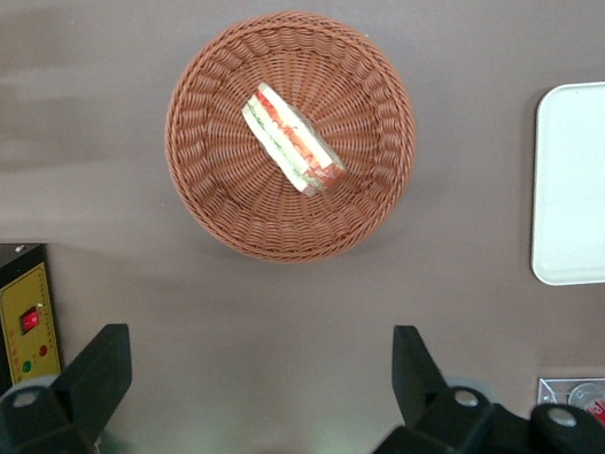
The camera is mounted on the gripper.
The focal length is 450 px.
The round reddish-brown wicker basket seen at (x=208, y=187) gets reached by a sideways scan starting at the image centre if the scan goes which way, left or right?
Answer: Left
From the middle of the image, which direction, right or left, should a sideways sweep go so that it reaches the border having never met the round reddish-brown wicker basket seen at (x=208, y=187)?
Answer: Right
